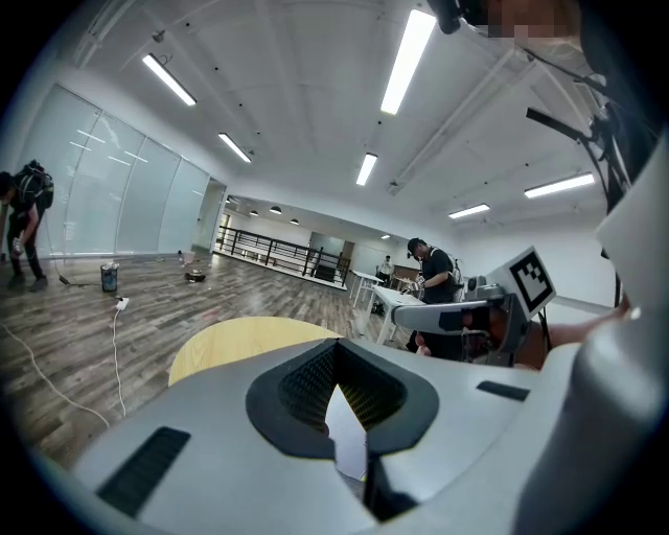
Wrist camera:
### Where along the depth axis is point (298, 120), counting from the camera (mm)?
I'd estimate 2735 mm.

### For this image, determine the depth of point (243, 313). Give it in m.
1.826 m from the camera.

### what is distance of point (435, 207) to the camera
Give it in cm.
454.3 cm or so.

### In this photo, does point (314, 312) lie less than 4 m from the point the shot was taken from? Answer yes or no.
Yes.

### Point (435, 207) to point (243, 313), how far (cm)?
The distance is about 580.4 cm.

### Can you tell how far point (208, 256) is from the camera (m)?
It's about 4.003 m away.

